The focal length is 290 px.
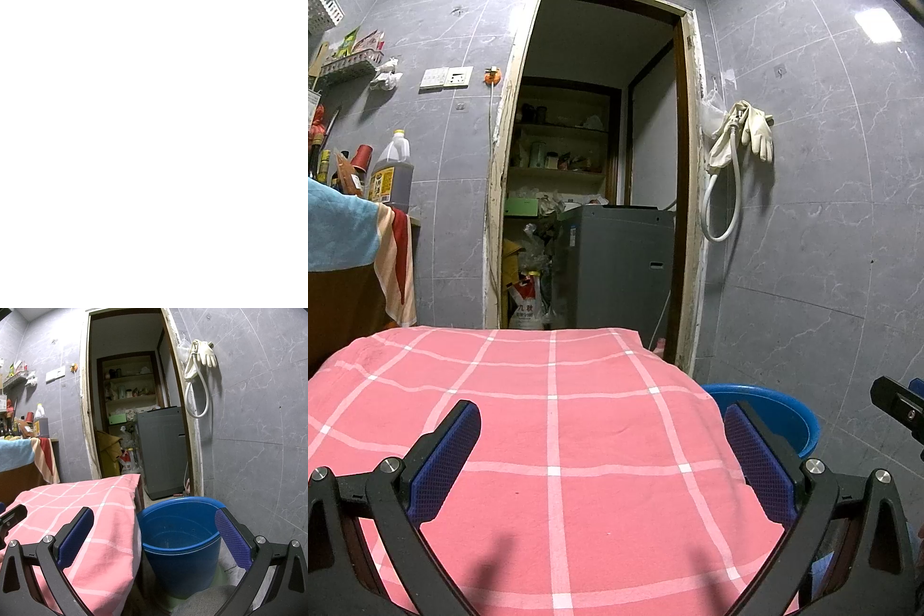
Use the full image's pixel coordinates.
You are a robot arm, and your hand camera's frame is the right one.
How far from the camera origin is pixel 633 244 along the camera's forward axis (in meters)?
1.35

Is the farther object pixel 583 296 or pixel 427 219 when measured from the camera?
pixel 583 296

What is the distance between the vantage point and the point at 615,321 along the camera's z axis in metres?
1.38

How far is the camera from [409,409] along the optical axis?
0.20 metres

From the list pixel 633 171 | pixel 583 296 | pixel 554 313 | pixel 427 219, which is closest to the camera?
pixel 427 219

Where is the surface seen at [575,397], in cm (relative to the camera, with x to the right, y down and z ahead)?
(-4.0, 9.0, 27.9)

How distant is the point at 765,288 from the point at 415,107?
1.29 m

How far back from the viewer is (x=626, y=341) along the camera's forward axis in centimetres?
46.3

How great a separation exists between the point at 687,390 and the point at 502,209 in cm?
76.2

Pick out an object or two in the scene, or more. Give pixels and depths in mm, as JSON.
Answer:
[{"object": "grey washing machine", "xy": [617, 265], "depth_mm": 1328}, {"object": "pink checked cloth", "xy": [550, 426], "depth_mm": 227}, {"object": "hose", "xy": [737, 198], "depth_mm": 913}, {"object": "open doorway", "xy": [593, 189], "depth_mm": 2135}, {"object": "large oil jug", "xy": [392, 170], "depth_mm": 495}]

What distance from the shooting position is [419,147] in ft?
2.07

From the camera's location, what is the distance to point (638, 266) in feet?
4.52

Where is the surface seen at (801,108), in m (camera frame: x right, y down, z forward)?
(0.597, -0.635, 0.617)

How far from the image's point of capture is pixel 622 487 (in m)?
0.18

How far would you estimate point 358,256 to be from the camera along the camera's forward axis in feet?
1.11

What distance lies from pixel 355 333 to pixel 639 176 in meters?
1.87

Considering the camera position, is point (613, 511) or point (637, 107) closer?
point (613, 511)
